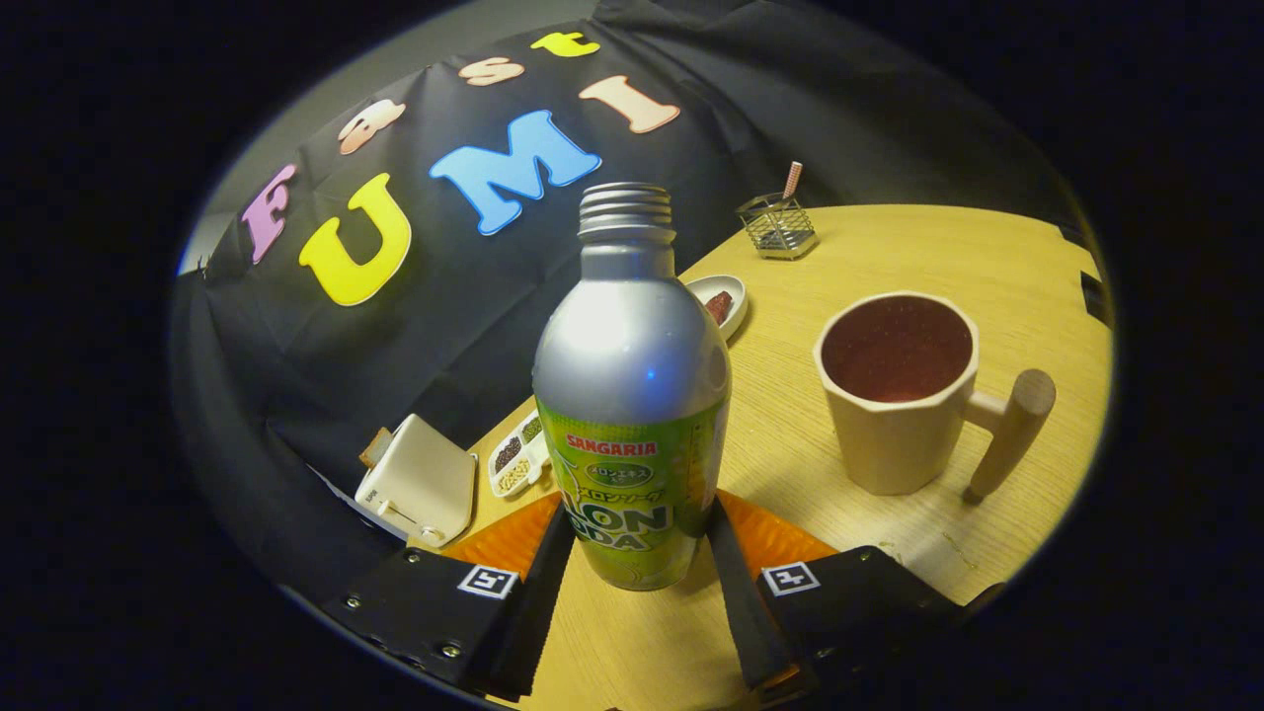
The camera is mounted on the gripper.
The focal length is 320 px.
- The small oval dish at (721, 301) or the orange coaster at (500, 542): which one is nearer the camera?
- the orange coaster
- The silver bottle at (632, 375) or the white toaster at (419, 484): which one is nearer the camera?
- the silver bottle
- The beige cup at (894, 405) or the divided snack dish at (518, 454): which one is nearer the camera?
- the beige cup
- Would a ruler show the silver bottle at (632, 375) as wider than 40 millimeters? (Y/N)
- Y
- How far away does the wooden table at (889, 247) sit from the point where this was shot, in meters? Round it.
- roughly 0.34 meters
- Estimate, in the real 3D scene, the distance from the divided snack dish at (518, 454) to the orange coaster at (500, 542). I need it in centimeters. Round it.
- roughly 33 centimeters
